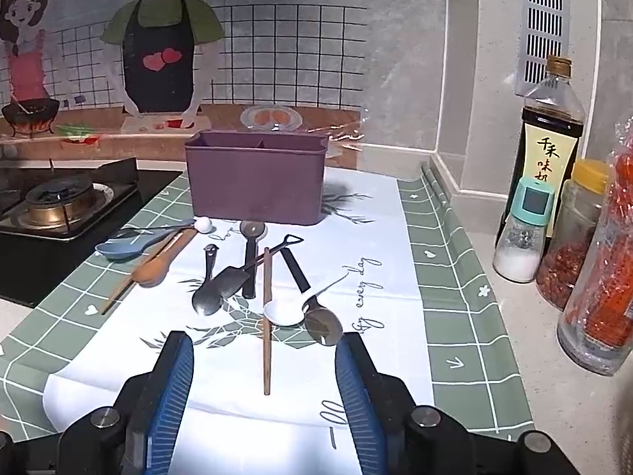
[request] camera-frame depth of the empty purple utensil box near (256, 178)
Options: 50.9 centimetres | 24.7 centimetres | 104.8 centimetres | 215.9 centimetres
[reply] 50.9 centimetres
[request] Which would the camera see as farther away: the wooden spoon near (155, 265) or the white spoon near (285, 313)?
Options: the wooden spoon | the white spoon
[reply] the wooden spoon
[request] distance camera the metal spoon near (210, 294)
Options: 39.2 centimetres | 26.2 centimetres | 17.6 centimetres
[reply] 39.2 centimetres
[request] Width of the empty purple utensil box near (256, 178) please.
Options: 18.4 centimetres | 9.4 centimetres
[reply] 18.4 centimetres
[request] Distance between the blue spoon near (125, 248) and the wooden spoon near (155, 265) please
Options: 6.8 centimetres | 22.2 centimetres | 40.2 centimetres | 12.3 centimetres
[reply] 6.8 centimetres
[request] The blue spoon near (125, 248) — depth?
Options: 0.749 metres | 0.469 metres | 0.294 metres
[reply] 0.469 metres
